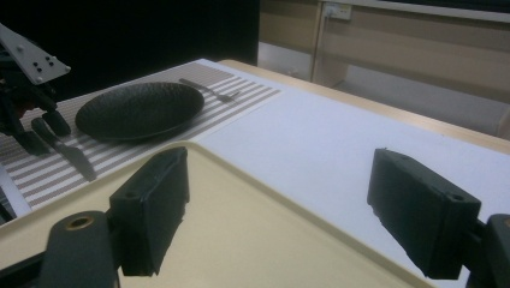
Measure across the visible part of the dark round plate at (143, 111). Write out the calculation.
Actual span ~ 20.2 cm
Edges: (76, 117), (202, 105)
Apparent span = sqrt((202 - 76)**2 + (117 - 105)**2) = 127 px
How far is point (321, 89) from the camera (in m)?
0.613
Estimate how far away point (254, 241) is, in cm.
26.1
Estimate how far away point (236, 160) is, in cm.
37.0
